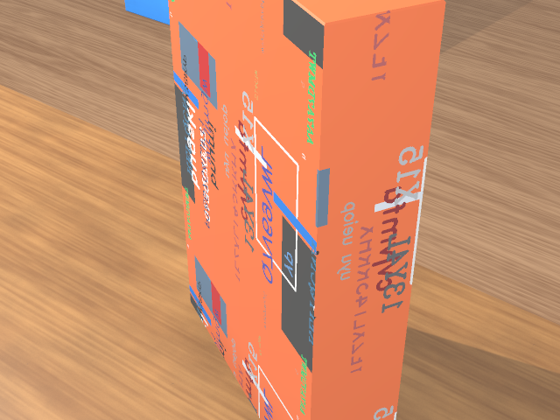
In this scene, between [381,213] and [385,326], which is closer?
[381,213]

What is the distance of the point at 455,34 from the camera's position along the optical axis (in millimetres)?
2615

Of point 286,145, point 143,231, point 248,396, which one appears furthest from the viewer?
point 143,231

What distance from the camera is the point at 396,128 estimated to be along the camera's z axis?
0.38 metres

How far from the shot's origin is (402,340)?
46.4 cm

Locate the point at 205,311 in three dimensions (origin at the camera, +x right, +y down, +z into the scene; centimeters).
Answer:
(-5.2, 7.1, 61.1)

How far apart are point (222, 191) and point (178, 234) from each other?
0.21 m

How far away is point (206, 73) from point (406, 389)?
0.25m

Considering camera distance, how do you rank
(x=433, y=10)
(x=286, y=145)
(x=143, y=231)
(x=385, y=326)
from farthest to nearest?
1. (x=143, y=231)
2. (x=385, y=326)
3. (x=286, y=145)
4. (x=433, y=10)

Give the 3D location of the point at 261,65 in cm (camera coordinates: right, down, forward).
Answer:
(-0.9, -6.6, 40.3)

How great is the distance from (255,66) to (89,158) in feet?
1.39

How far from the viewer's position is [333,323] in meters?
0.43

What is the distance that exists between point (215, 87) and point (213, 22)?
0.125 ft

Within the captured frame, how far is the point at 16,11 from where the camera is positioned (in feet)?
8.99

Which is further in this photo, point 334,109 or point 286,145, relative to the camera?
point 286,145

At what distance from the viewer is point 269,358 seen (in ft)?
1.65

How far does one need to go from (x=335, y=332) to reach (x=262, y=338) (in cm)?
8.0

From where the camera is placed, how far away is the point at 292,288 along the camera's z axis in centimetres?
43.9

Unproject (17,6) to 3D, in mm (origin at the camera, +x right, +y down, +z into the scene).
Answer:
(-827, -642, 2773)

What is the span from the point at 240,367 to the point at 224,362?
0.03 meters

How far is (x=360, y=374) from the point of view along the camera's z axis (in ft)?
1.52

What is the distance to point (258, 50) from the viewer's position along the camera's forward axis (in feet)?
1.31

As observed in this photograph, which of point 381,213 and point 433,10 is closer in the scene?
point 433,10
